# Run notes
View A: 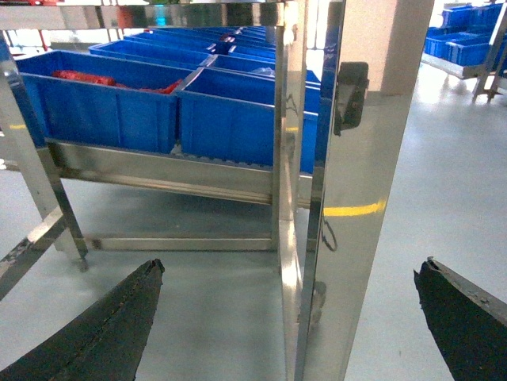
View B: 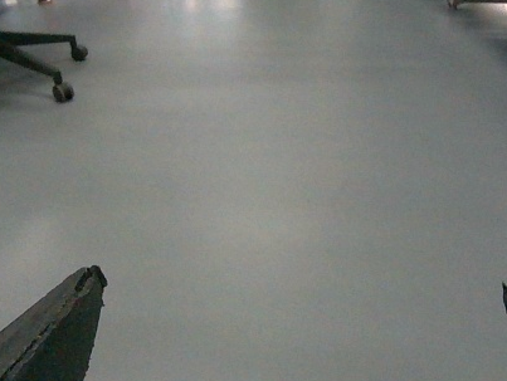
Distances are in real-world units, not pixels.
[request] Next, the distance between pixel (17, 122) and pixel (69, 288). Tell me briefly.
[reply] Best guess: 151.8 cm.
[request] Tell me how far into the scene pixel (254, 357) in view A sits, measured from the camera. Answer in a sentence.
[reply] That's 68.7 cm.
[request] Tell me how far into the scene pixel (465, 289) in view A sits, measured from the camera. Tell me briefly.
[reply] Around 8.0 cm.
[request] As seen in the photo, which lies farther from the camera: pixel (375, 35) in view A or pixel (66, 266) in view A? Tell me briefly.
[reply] Pixel (66, 266) in view A, by depth.
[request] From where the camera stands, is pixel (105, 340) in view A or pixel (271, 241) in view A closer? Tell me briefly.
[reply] Going with pixel (105, 340) in view A.
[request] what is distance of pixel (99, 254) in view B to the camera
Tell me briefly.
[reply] 98.1 cm, roughly.
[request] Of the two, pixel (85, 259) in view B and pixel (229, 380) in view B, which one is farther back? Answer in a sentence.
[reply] It's pixel (85, 259) in view B.
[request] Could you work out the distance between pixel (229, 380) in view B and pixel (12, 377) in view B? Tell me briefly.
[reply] 72.2 cm
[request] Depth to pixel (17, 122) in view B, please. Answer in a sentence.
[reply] I'd estimate 144.8 cm.
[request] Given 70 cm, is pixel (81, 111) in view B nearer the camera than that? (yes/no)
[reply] No.
